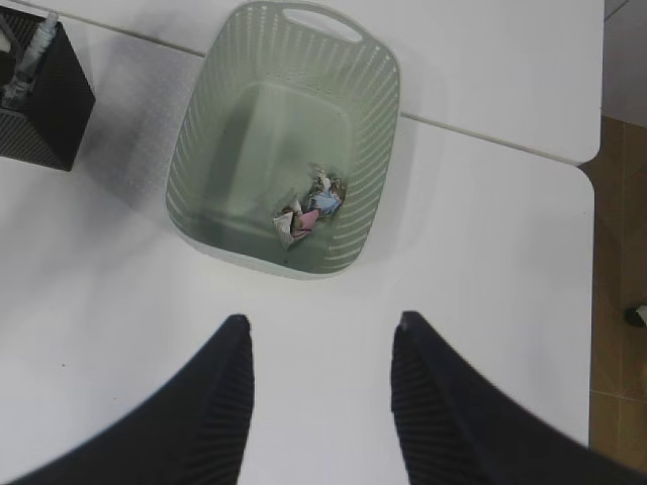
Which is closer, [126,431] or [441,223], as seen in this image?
[126,431]

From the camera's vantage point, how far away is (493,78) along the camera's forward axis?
0.538m

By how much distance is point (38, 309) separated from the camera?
387 mm

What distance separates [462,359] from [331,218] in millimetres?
359

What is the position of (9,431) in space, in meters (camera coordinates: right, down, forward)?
(-0.230, 0.152, 0.362)

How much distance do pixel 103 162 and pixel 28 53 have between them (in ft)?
0.371

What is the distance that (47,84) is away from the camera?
1.109ft

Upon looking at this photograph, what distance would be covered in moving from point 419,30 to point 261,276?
12.37 inches

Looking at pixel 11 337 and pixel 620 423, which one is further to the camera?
pixel 620 423

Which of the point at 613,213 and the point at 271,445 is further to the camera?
the point at 613,213

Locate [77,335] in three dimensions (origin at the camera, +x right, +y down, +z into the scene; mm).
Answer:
(-193, 88, 388)

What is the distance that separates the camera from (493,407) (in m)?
0.078

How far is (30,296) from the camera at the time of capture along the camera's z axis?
388 millimetres

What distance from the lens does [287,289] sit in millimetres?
431

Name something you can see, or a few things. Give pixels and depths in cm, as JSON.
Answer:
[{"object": "basket", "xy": [284, 141], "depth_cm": 46.7}]

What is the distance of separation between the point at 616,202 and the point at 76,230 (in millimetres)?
1442

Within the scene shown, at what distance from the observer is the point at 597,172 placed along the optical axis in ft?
4.686

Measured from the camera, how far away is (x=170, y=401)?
0.264 feet
